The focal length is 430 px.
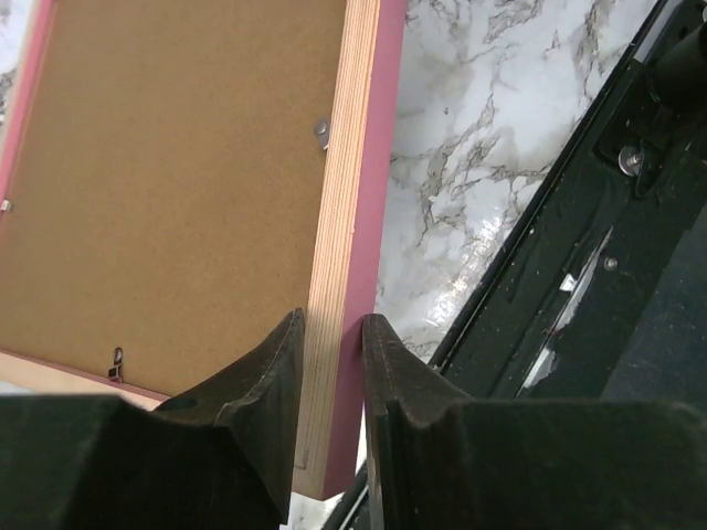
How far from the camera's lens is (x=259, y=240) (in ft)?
0.594

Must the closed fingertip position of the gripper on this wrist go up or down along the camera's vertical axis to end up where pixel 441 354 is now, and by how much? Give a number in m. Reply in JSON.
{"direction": "down", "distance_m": 0.051}

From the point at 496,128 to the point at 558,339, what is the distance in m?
0.193

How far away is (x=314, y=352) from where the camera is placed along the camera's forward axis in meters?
0.136

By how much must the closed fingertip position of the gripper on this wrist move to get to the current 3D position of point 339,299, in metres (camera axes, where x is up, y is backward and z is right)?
(0.009, 0.012, 0.001)

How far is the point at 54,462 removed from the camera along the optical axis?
3.1cm

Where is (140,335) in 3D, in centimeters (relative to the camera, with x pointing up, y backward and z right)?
(-3.0, -20.0, -10.0)

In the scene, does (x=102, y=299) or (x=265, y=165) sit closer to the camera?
(x=265, y=165)

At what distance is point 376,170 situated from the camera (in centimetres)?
15.3

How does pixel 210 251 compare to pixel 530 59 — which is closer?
pixel 210 251

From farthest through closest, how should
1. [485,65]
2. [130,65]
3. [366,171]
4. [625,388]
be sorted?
[485,65]
[625,388]
[130,65]
[366,171]

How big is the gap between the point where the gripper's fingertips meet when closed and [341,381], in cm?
2.3

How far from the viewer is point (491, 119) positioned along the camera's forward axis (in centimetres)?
38.8

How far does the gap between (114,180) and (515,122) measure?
328mm

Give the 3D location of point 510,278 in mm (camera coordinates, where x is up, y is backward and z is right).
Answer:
(-7, -370, 132)

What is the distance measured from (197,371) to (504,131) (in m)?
0.333

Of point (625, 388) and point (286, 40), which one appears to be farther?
point (625, 388)

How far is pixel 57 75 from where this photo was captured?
0.303 metres

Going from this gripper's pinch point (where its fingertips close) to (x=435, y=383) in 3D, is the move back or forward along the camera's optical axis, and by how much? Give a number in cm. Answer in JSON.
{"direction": "back", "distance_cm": 6.3}

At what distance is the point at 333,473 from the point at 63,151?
27.4 centimetres

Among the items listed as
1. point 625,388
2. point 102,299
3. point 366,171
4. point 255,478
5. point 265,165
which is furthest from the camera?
point 625,388

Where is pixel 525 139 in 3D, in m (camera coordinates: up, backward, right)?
(0.118, -0.388, 0.152)

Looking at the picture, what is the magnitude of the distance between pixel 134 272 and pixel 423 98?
0.287 meters

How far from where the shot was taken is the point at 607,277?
0.375 m

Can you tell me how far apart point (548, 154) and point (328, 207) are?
31.4 centimetres

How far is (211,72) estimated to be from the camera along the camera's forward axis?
0.218 metres

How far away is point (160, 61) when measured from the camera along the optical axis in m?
0.242
